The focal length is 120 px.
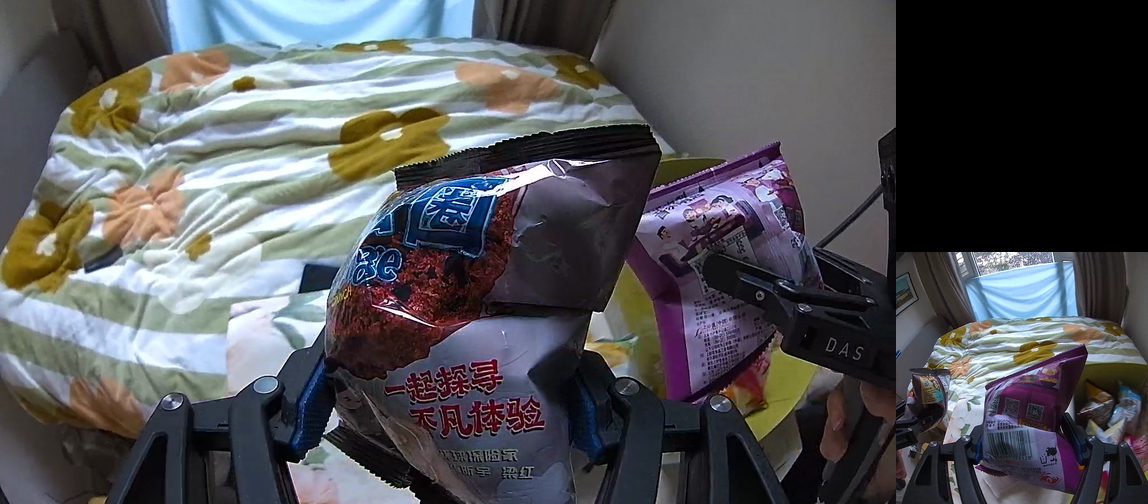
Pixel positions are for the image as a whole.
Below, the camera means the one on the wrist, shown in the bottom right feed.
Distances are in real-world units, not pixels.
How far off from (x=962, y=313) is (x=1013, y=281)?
2.148 feet

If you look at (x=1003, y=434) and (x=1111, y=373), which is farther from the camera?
(x=1111, y=373)

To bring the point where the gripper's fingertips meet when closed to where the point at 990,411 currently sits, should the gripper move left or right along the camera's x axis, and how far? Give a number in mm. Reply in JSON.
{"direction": "left", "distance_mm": 30}

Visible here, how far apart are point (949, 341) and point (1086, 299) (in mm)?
1357

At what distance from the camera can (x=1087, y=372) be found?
0.746 ft

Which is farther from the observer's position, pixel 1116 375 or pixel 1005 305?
pixel 1005 305

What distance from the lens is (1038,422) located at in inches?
2.94

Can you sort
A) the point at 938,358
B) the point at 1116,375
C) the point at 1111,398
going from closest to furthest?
the point at 1111,398, the point at 1116,375, the point at 938,358

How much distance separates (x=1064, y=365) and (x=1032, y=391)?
3.0cm

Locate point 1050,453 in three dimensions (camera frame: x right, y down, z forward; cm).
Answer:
(1.7, 4.6, 6.1)

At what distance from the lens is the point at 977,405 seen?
1.177 feet

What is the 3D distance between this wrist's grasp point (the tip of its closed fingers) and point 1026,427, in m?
0.058

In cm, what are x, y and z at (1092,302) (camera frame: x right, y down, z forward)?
(68.1, -75.9, 84.1)

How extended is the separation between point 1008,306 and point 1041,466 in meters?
1.434

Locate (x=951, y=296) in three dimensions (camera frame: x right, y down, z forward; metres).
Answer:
(-0.763, -0.879, 0.879)

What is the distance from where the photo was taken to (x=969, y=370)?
774 millimetres

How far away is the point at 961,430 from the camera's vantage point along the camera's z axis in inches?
12.32

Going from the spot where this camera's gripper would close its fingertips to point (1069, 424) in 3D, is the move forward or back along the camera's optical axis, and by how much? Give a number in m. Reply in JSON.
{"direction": "back", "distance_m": 0.043}

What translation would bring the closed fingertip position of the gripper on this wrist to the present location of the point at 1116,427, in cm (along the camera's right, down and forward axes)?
(17.1, 4.9, 2.7)

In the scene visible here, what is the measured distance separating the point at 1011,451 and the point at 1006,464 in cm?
1.2

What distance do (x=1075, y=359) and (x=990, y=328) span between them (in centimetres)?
103.6

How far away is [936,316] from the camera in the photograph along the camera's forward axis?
99.6 cm

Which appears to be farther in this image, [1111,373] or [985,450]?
[1111,373]

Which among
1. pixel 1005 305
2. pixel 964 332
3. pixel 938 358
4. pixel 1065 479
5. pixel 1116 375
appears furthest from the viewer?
pixel 1005 305

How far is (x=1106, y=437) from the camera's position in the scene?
0.492ft

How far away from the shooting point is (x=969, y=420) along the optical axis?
1.080ft

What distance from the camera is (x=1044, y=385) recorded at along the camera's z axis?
0.266 ft
